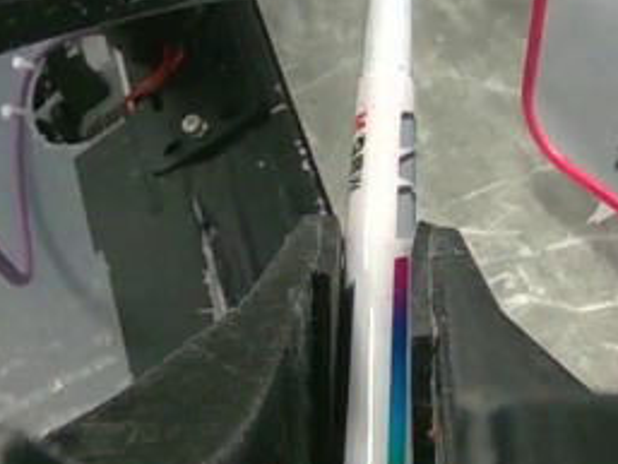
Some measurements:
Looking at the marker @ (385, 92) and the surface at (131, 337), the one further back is the surface at (131, 337).
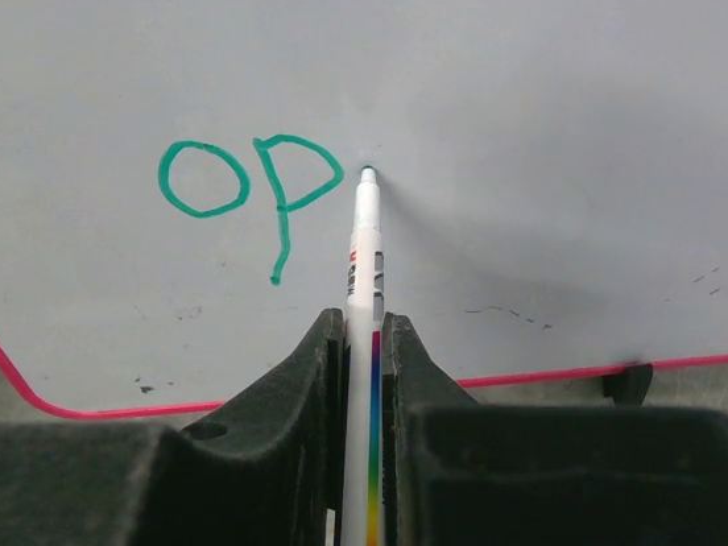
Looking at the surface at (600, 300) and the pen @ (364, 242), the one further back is the surface at (600, 300).
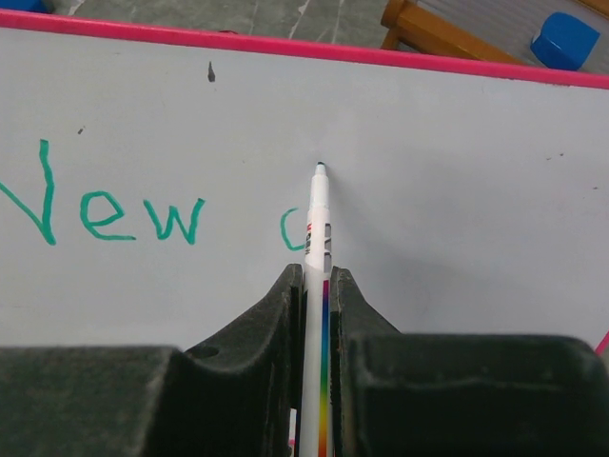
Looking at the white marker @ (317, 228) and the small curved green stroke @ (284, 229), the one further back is the small curved green stroke.
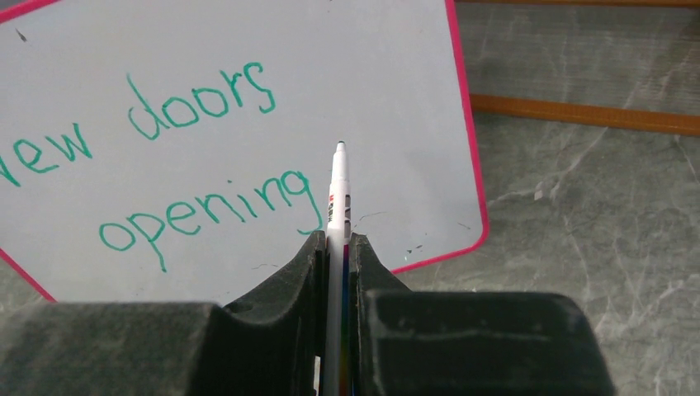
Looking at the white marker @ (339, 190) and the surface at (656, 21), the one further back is the surface at (656, 21).
